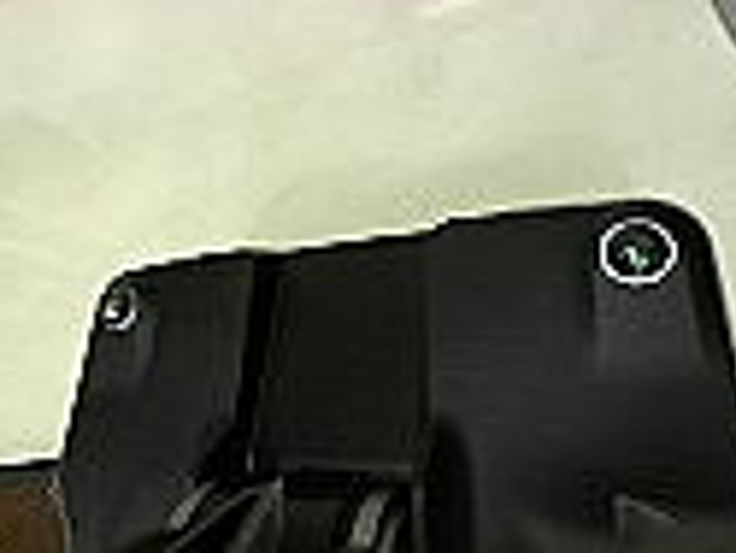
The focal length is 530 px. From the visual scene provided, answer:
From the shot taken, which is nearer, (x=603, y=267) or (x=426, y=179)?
(x=603, y=267)

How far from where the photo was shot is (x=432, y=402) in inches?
17.38

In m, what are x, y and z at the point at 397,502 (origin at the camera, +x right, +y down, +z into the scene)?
(0.022, 0.169, 0.395)

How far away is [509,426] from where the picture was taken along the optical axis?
418 millimetres

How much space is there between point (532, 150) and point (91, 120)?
92.8cm

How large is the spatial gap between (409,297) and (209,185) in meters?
0.596

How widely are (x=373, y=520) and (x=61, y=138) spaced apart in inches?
45.17

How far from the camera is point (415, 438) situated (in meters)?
0.465

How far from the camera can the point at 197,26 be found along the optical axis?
3.586 feet

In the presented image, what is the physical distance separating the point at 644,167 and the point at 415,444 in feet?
1.691

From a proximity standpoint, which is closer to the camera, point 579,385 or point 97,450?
point 579,385

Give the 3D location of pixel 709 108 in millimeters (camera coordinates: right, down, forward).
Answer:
(456, -225, 708)

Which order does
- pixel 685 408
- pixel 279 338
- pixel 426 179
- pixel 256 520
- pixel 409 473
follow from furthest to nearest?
1. pixel 426 179
2. pixel 279 338
3. pixel 409 473
4. pixel 685 408
5. pixel 256 520

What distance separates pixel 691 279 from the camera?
0.405 metres

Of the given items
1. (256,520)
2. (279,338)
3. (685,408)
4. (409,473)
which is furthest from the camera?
(279,338)

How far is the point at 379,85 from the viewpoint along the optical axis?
0.902 metres

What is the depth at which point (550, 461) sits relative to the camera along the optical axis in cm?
40.2

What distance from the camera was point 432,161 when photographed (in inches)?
32.91

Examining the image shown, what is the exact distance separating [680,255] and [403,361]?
0.246 meters

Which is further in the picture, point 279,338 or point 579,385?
point 279,338

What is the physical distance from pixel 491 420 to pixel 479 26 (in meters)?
0.685

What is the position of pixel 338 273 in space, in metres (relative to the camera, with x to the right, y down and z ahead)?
(-0.031, -0.003, 0.576)

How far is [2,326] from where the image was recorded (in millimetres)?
1103
